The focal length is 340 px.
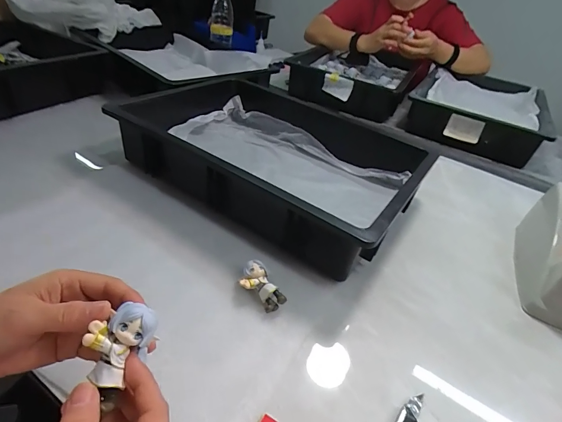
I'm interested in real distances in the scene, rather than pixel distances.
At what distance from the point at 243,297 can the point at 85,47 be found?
0.742m

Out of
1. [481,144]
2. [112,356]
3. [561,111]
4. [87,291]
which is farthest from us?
[561,111]

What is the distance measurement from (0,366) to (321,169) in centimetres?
51.5

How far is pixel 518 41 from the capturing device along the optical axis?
1.342 meters

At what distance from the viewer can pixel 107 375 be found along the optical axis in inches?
8.14

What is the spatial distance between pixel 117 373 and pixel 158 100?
48.3cm

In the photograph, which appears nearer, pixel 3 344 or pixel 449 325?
pixel 3 344

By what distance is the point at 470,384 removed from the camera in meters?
0.344

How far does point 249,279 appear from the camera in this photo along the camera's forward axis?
0.381 metres

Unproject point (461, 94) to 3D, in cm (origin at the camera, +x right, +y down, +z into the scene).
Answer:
(48.9, -31.6, 93.4)

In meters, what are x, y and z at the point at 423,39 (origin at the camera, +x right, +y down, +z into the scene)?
(0.397, -0.476, 0.959)

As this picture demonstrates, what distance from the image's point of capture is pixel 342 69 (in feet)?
3.574

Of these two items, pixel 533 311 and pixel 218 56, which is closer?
pixel 533 311

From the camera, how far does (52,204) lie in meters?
0.489

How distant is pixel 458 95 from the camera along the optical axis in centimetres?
92.9

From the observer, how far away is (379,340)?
0.371 m

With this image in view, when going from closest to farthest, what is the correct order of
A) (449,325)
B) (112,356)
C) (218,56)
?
(112,356) < (449,325) < (218,56)

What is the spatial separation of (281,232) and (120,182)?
0.921 ft

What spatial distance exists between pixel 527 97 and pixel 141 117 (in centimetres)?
107.3

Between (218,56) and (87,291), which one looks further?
(218,56)

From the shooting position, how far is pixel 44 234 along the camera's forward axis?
1.418 feet

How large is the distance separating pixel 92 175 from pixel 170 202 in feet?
0.518

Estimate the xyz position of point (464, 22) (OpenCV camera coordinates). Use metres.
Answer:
(0.579, -0.596, 1.088)
